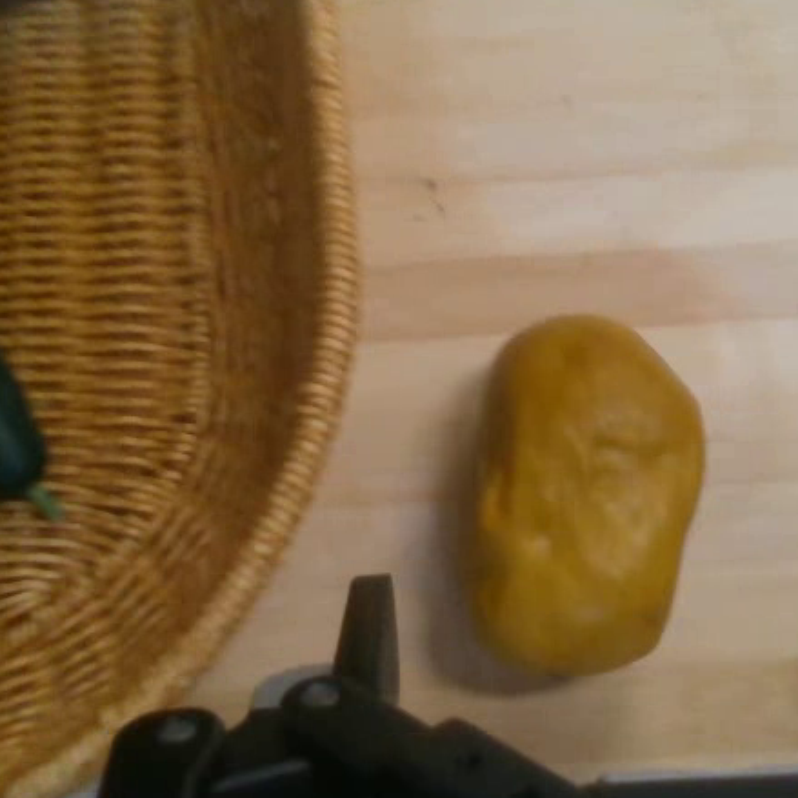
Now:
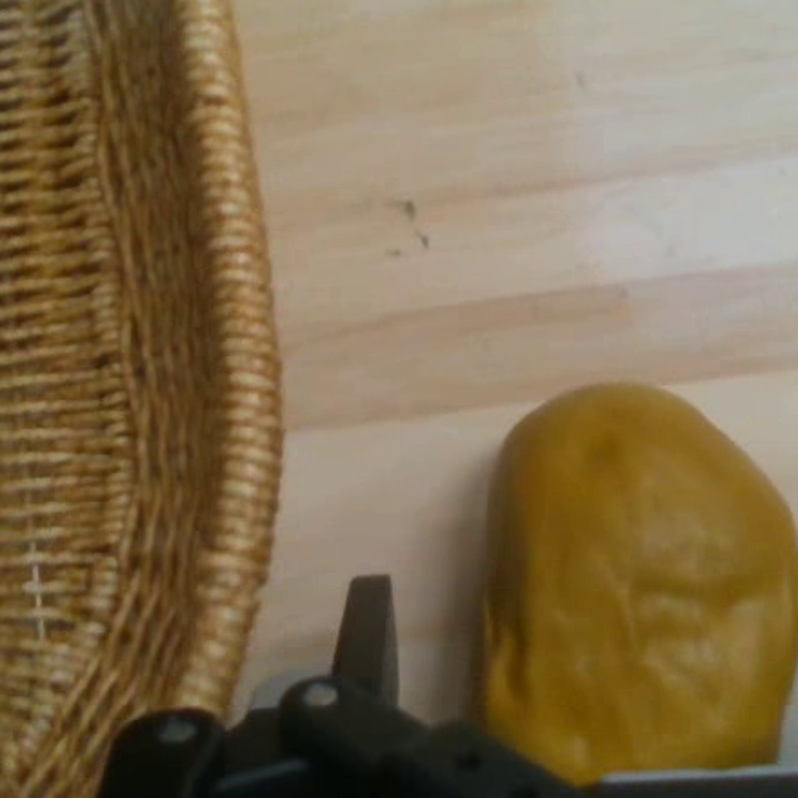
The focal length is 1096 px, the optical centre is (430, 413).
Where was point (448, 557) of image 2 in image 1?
[445, 444]
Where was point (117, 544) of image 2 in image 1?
[195, 414]
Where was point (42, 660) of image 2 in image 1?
[131, 495]
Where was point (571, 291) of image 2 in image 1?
[549, 256]
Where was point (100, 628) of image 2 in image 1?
[179, 475]
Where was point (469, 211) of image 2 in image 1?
[476, 190]
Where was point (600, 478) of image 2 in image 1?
[570, 370]
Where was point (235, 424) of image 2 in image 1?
[329, 297]
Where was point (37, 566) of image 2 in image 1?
[131, 426]
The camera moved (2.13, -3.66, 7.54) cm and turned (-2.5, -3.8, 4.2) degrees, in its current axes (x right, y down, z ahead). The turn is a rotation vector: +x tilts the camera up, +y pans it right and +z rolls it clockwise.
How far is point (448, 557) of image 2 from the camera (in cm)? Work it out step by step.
In image 1: (445, 444)
Lens distortion: small
Without the rotation = (445, 444) rotated by (2.5, 3.8, -4.2) degrees = (518, 392)
Shift in y = 392 - 557 = -165 px
Pixels from centre = 392 - 413 = -21 px
Depth = (focal length * move down - pixels from centre * move ahead) / shift = (1096 * (-3.66) - (-21) * 7.54) / (-165) = (-4011.36 - (-158.34)) / (-165) = -3853.02 / (-165) = 23.4 cm
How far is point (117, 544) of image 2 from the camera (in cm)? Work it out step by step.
In image 1: (195, 414)
Lens distortion: small
Without the rotation = (195, 414) rotated by (2.5, 3.8, -4.2) degrees = (269, 381)
Shift in y = 381 - 544 = -163 px
Pixels from centre = 381 - 413 = -32 px
Depth = (focal length * move down - pixels from centre * move ahead) / shift = (1096 * (-3.66) - (-32) * 7.54) / (-163) = (-4011.36 - (-241.28)) / (-163) = -3770.08 / (-163) = 23.1 cm
